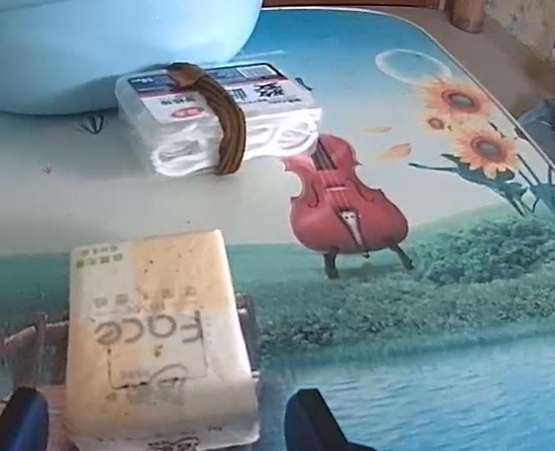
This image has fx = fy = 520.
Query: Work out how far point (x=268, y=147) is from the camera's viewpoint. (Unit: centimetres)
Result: 20.9
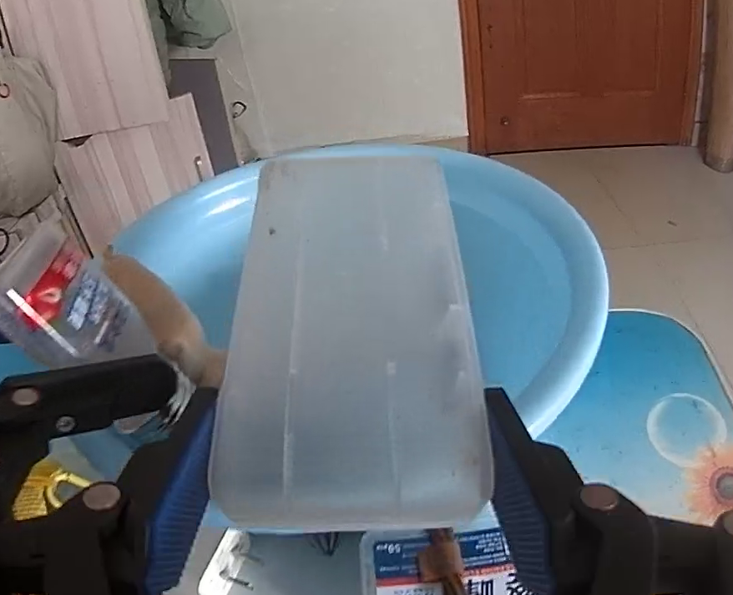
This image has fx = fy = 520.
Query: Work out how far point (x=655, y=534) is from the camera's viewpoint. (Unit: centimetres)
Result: 6.6
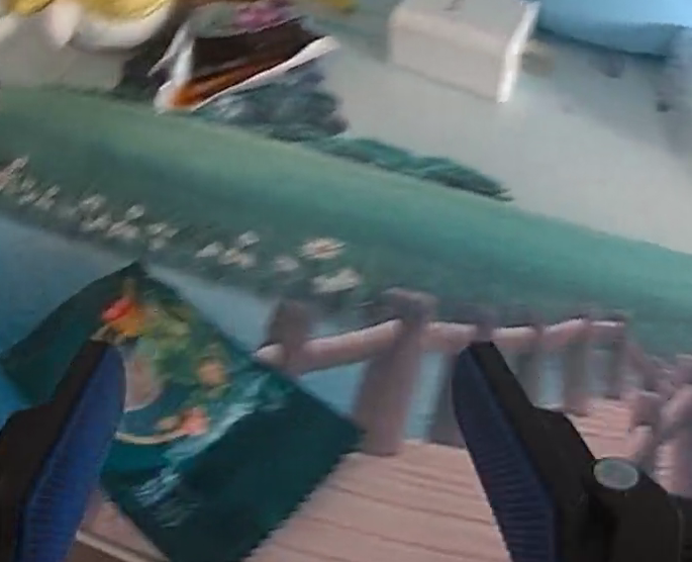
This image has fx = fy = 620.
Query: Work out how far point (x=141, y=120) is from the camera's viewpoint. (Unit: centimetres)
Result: 20.4
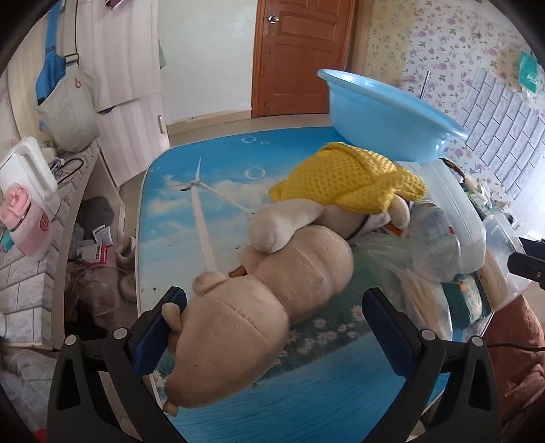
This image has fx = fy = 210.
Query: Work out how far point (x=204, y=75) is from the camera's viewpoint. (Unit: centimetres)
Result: 113.7
